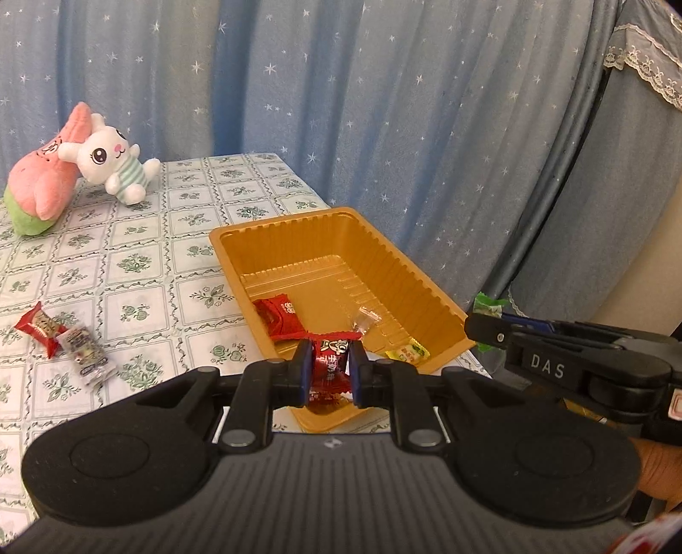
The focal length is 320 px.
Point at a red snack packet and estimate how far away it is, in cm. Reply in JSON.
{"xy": [278, 312], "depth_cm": 33.6}
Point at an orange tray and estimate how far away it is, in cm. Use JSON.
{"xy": [332, 264], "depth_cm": 45.4}
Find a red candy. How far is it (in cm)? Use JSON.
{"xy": [330, 349], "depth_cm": 13.7}
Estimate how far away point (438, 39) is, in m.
0.615
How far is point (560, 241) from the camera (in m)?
0.881
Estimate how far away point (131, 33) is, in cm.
47.7
